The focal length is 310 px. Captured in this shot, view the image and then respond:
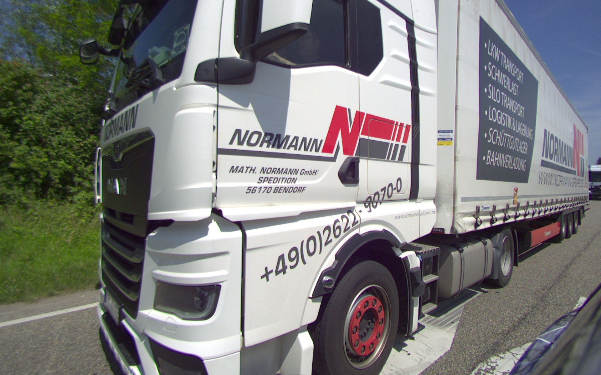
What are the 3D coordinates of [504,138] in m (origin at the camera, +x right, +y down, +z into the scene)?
(2.73, -0.57, 4.08)

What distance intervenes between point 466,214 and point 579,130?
954 cm

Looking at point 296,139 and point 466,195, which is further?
point 466,195

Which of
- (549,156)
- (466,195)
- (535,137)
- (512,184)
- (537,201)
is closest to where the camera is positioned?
(466,195)

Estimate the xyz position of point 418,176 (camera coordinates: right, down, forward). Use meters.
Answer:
(1.13, -0.07, 2.88)

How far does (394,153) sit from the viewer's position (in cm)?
259

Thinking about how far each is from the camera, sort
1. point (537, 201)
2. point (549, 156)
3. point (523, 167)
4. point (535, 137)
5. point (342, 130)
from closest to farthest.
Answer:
point (342, 130)
point (523, 167)
point (535, 137)
point (537, 201)
point (549, 156)

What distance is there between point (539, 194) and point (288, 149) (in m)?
6.12

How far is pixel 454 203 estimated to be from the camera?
11.2ft

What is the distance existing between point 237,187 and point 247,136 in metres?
0.31

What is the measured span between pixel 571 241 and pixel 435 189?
321 inches

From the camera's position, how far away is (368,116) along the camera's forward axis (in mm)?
2236

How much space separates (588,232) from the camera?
10.1 metres

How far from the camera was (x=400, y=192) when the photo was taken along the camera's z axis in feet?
8.91

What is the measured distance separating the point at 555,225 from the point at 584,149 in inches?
203

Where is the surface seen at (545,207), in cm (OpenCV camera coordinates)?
(504, 45, 629)

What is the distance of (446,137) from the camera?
11.2ft

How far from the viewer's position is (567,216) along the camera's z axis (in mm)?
8720

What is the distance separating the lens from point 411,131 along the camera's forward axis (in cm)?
278

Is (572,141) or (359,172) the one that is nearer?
(359,172)

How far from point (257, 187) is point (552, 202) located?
7.61 metres

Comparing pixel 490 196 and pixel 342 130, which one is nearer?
pixel 342 130

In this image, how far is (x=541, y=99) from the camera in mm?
5605
